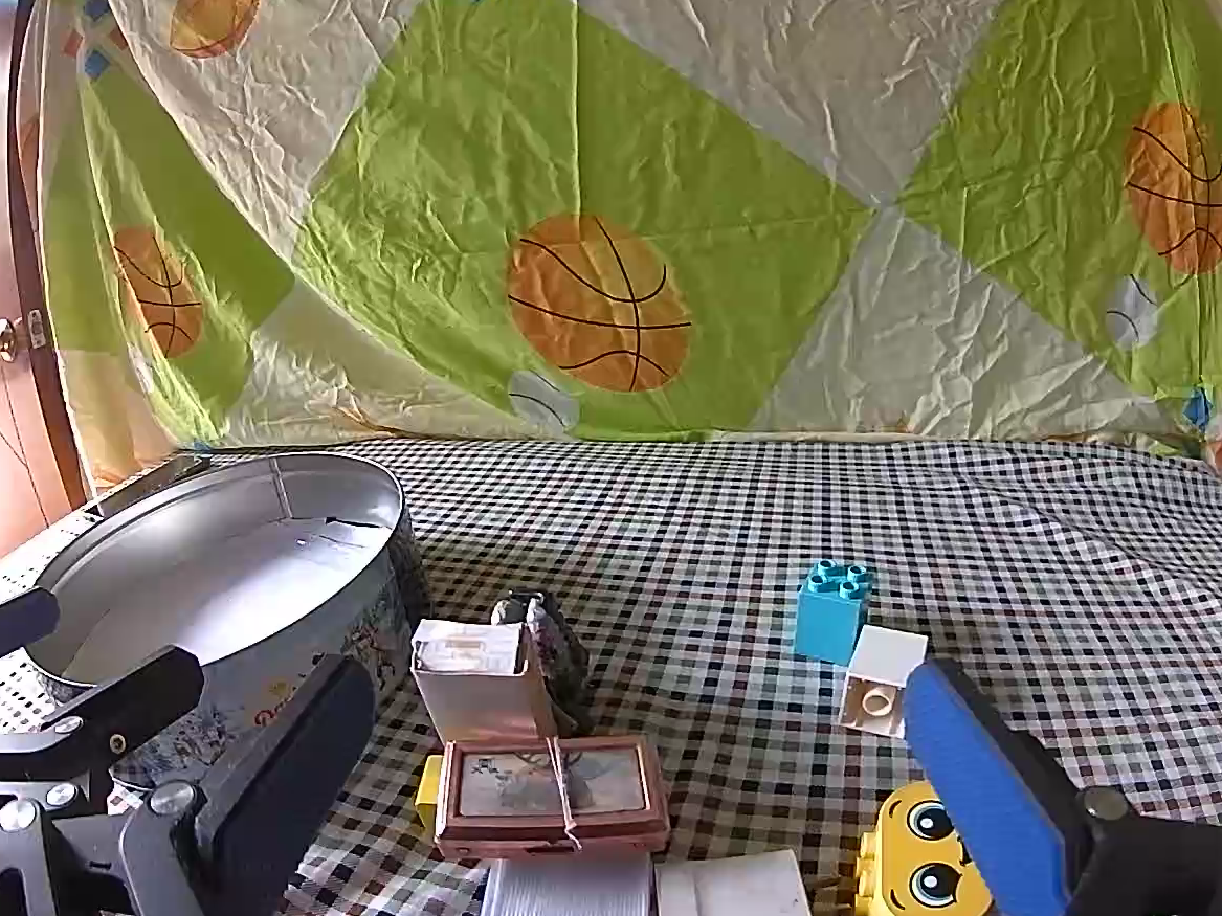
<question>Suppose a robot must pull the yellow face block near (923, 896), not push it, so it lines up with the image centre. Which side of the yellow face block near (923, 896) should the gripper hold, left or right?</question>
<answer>left</answer>
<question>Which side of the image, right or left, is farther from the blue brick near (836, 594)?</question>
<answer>left</answer>
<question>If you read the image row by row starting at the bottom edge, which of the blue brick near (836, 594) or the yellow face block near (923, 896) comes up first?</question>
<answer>the yellow face block</answer>
